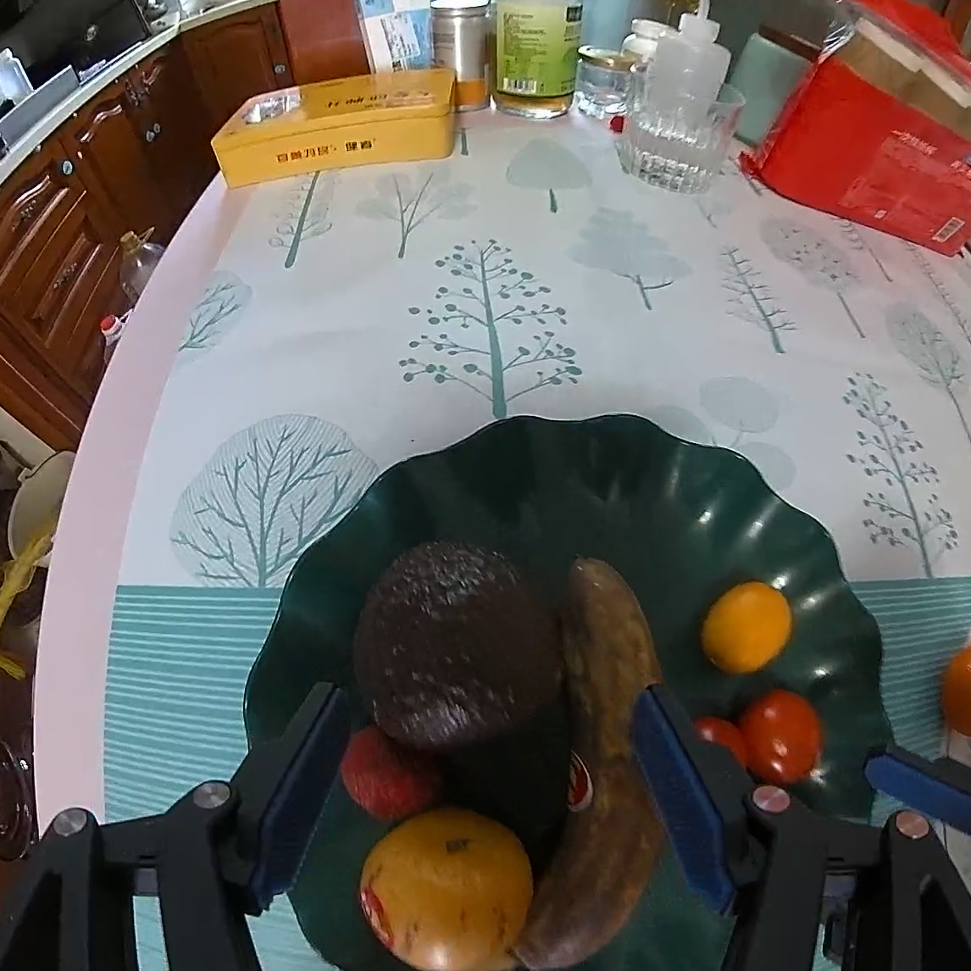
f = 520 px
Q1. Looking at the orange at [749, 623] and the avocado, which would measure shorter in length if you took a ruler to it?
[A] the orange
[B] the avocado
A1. [A]

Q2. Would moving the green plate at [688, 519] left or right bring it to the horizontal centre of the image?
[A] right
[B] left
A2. [B]

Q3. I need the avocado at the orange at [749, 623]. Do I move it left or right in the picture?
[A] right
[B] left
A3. [A]

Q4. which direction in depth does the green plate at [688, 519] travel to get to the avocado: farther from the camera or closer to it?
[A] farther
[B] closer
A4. [B]

